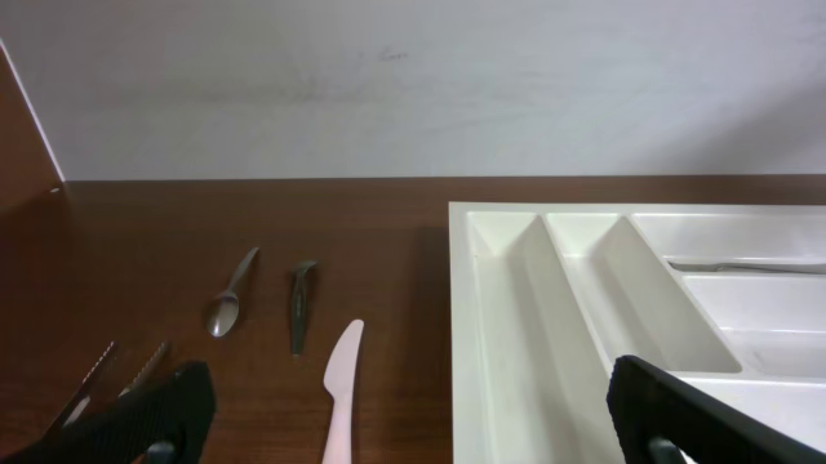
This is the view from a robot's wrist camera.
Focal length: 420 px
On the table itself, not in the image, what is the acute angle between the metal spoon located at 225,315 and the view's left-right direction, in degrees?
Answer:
83 degrees
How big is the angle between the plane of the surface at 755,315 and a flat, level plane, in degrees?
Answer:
74 degrees
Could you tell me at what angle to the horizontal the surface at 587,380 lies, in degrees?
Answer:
87 degrees
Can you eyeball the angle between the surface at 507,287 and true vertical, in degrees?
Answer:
89 degrees
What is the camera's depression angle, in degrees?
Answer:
31 degrees
